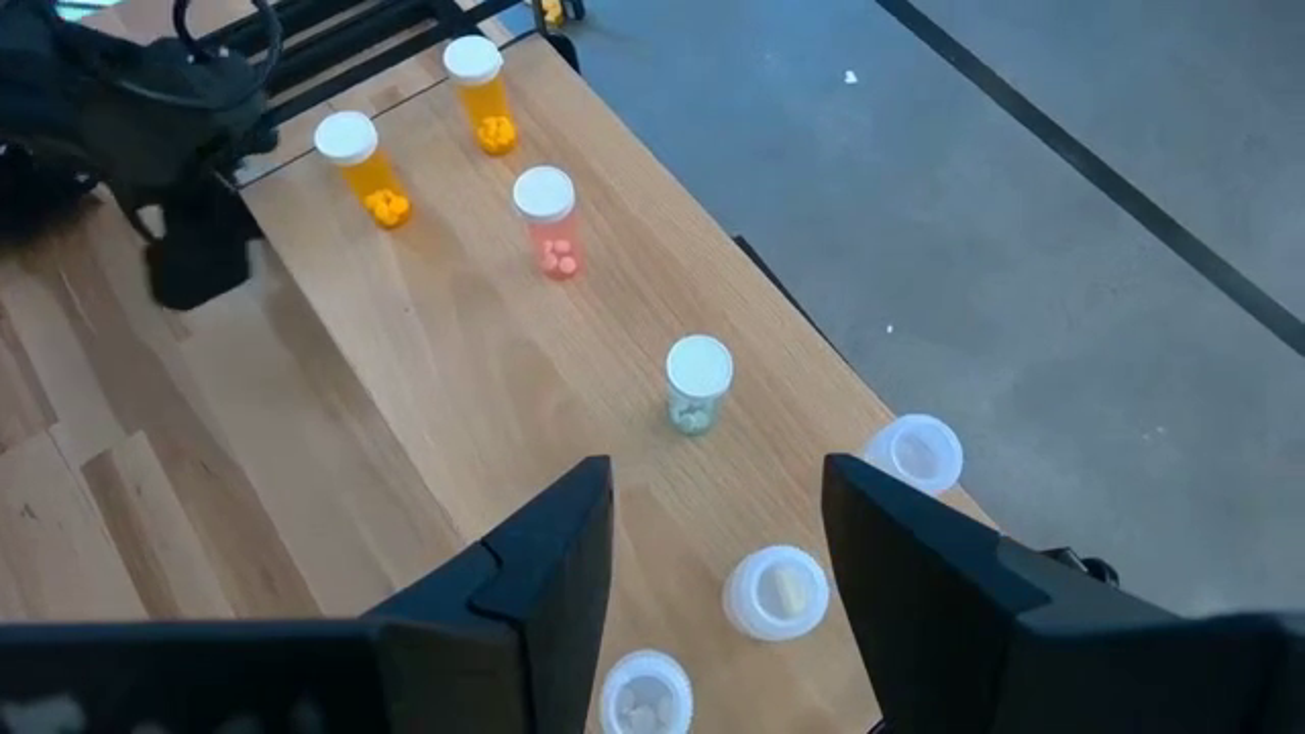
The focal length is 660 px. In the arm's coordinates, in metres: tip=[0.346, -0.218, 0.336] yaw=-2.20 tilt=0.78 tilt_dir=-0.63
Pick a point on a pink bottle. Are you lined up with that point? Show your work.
Pink bottle: pixel (545, 190)
Where the gripper would land if lowered straight down: (690, 593)
Error right in the picture ~ -0.064 m
Error up in the picture ~ 0.161 m
Picture right, in the arm's axes = (cos(yaw), sin(yaw)) = (cos(-2.20), sin(-2.20)) = (-0.589, -0.808)
Picture up, in the arm's axes = (-sin(yaw), cos(yaw)) = (0.808, -0.589)
Move = error right * picture right + error up * picture up = -0.064 * (-0.589, -0.808) + 0.161 * (0.808, -0.589) = (0.168, -0.043) m
Goal = tip + move = (0.346, -0.218) + (0.168, -0.043) = (0.514, -0.261) m
Length of the move = sqrt(0.168**2 + (-0.043)**2) = 0.173 m
Lined up (within 0.02 m)? 0.173 >= 0.02, so no
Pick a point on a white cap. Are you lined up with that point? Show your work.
White cap: pixel (474, 58)
Where the gripper would land if lowered straight down: (690, 593)
Error right in the picture ~ -0.104 m
Error up in the picture ~ 0.237 m
Picture right, in the arm's axes = (cos(yaw), sin(yaw)) = (cos(-2.20), sin(-2.20)) = (-0.589, -0.808)
Picture up, in the arm's axes = (-sin(yaw), cos(yaw)) = (0.808, -0.589)
Move = error right * picture right + error up * picture up = -0.104 * (-0.589, -0.808) + 0.237 * (0.808, -0.589) = (0.253, -0.056) m
Goal = tip + move = (0.346, -0.218) + (0.253, -0.056) = (0.599, -0.274) m
Length of the move = sqrt(0.253**2 + (-0.056)**2) = 0.259 m
Lined up (within 0.02 m)? 0.259 >= 0.02, so no
